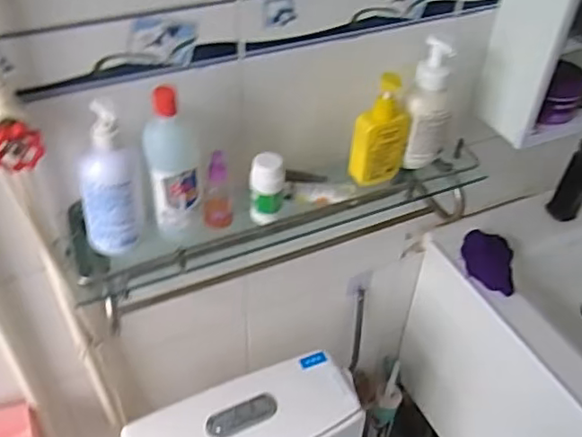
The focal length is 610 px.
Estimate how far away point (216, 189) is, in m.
0.757
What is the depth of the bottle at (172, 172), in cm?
71.2
